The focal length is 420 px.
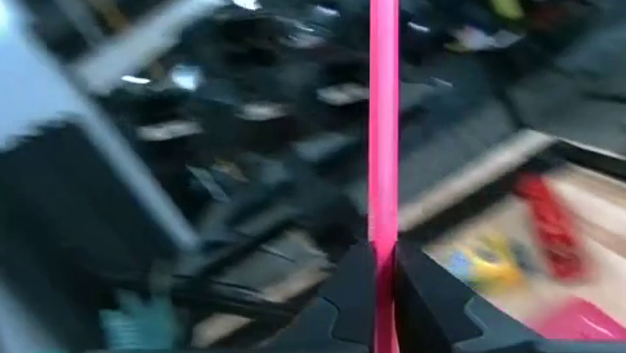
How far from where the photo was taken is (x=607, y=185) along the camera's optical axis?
0.522 metres

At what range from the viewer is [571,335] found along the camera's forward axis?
0.366m

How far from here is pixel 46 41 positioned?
327.0 centimetres

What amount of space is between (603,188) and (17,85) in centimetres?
347.8

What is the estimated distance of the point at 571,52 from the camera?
329.2 cm

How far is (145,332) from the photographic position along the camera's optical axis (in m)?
0.500

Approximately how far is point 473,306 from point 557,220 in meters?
0.481

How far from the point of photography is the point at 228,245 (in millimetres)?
1020

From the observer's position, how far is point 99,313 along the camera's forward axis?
2.063 feet

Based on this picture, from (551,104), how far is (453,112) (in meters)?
0.746

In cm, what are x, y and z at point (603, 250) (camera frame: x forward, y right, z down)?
(43.2, 31.7, 8.1)

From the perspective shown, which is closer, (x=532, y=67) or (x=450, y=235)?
(x=450, y=235)

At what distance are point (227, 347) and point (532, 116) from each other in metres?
3.173

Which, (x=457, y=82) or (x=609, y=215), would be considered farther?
(x=457, y=82)

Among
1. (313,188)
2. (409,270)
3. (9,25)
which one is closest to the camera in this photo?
(409,270)

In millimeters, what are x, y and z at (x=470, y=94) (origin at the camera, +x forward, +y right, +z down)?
(3416, 1308, -680)

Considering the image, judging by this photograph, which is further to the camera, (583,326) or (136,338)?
(136,338)

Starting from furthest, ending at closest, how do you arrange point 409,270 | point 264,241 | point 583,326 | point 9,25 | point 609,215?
1. point 9,25
2. point 264,241
3. point 609,215
4. point 583,326
5. point 409,270

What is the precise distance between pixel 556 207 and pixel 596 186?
9.7cm

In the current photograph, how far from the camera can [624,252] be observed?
41.4cm

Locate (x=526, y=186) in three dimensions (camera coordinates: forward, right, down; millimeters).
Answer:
(561, 296, 14)

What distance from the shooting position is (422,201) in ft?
2.536

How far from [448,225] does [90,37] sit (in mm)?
3428
